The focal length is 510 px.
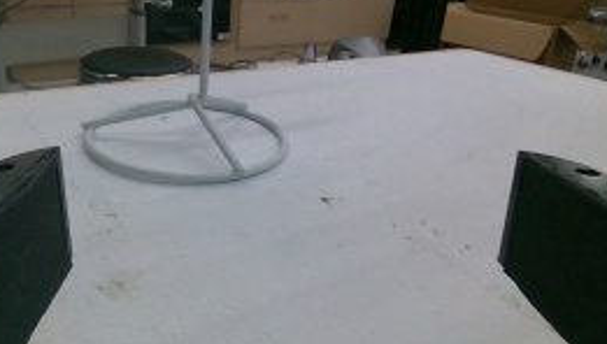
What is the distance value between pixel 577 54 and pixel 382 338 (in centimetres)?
205.5

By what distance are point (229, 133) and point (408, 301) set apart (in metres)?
0.189

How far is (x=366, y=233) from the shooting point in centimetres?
26.2

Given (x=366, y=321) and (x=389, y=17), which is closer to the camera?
(x=366, y=321)

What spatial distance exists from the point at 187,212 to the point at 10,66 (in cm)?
175.1

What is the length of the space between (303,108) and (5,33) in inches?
62.18

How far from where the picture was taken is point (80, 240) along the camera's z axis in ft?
0.734

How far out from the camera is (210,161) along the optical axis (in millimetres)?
314

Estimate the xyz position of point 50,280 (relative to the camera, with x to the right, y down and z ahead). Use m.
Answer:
(-0.042, 0.018, 0.079)

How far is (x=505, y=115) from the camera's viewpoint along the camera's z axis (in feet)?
1.547

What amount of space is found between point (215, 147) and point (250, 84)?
157mm

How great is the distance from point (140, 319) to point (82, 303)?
0.081ft

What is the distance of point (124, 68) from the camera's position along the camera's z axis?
125.5 centimetres

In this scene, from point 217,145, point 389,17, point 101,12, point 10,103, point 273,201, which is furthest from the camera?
point 389,17

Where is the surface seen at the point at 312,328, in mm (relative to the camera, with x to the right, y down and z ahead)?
(3, 59, 196)

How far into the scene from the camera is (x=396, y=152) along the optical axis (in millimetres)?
364

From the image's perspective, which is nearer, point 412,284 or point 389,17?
point 412,284

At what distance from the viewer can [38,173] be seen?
0.249 feet

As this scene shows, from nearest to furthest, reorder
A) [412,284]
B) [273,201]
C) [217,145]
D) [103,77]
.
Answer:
[412,284], [273,201], [217,145], [103,77]

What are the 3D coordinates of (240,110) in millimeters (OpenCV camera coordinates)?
(-50, -48, 391)

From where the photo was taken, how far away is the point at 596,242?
0.271 ft

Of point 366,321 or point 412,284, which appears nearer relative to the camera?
point 366,321

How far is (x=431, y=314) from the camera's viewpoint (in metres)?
0.212
